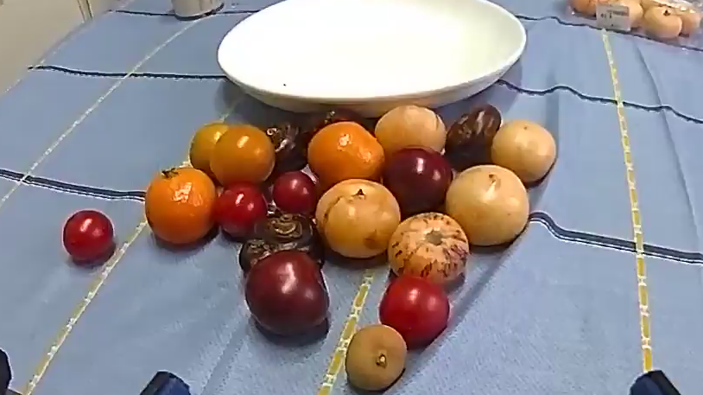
Question: As seen in the photo, which lies farther from the camera: the white plate or the small brownish-yellow round fruit at pixel column 375, row 360?
Answer: white plate

Question: The small brownish-yellow round fruit at pixel column 375, row 360 width? (Unit: cm) Number only.
Answer: 2.5

Question: What is the Euclidean distance between the small brownish-yellow round fruit at pixel column 375, row 360 and the white plate at pixel column 365, row 48? (Unit: cm) Number only.
Answer: 33.4

Question: What's the range from the camera to the red tomato at pixel column 414, row 306? (Unit: cm) Number only.
Answer: 23.7

